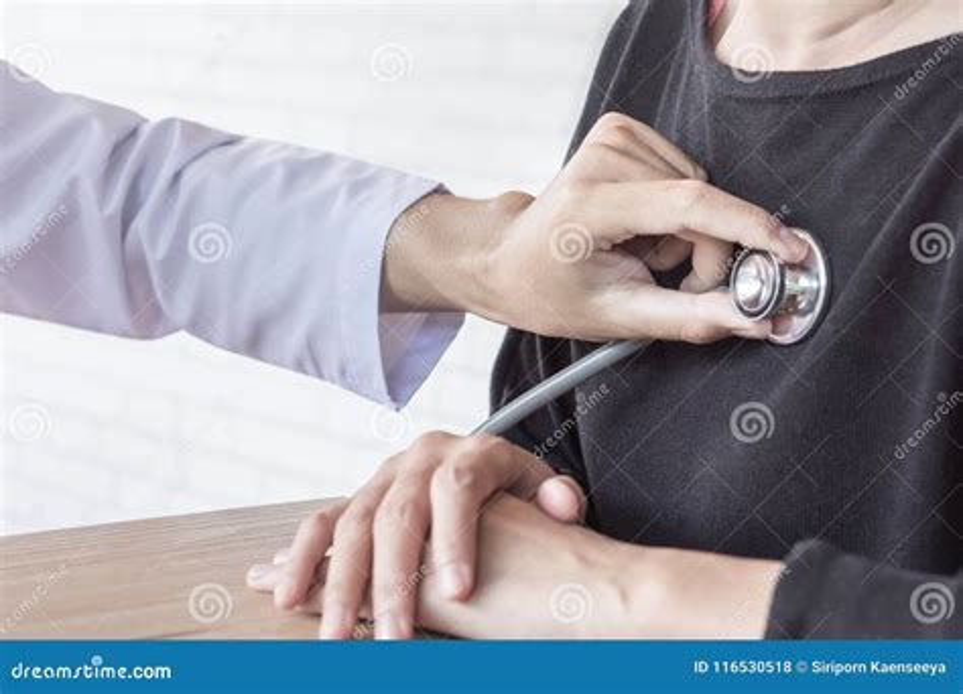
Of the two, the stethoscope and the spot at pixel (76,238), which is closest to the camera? The stethoscope
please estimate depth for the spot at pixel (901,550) 0.838 meters
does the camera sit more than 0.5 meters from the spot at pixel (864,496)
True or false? True
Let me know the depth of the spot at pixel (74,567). 0.803 meters
